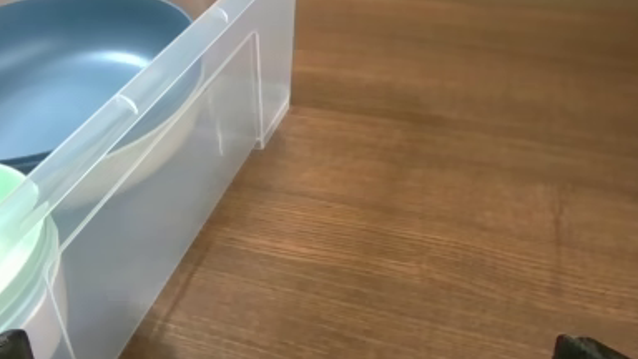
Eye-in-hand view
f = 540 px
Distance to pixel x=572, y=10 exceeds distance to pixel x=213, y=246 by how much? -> Approximately 231mm.
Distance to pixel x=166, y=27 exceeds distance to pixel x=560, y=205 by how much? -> Approximately 52mm.
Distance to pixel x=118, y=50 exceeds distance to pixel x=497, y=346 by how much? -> Approximately 150mm.
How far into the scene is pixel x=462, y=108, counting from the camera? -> Approximately 421mm.
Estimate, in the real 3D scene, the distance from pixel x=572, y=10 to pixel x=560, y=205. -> Approximately 302mm.
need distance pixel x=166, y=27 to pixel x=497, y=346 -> Approximately 306mm.
